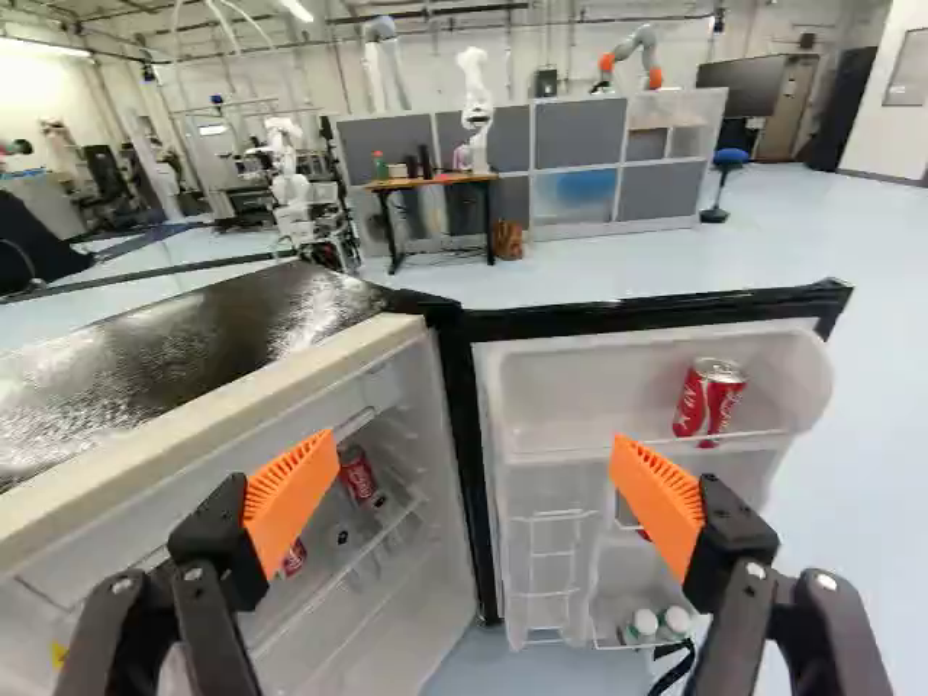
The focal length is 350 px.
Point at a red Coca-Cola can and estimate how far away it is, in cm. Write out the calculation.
Pixel: (714, 384)
Opposite edges: (698, 434), (722, 360)
Size in the image = sqrt((722 - 698)^2 + (434 - 360)^2) = 78 px
True size: about 9.4 cm
Distance = focal length * true size / size in the image = 350 * 9.4 / 78 = 42.2 cm
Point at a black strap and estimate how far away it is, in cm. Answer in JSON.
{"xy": [661, 651], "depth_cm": 69.6}
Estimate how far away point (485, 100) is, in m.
2.346
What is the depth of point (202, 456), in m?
0.262
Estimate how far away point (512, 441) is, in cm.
43.3
